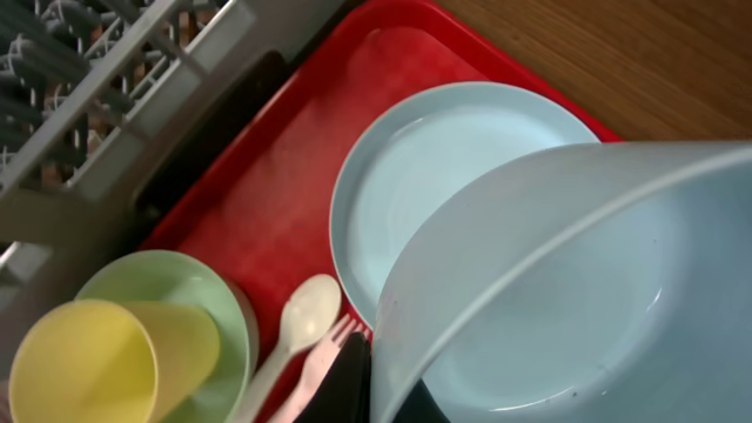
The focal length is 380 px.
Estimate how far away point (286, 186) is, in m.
0.272
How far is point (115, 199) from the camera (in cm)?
23.9
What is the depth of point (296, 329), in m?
0.251
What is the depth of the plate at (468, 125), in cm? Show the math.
Real span ≈ 16.7 cm
Edge pixels: (334, 255), (533, 93)
Span in the image = √((533 - 334)² + (255 - 93)²) = 257 px
Depth = focal length · real span / span in the image = 380 · 16.7 / 257 = 24.7 cm
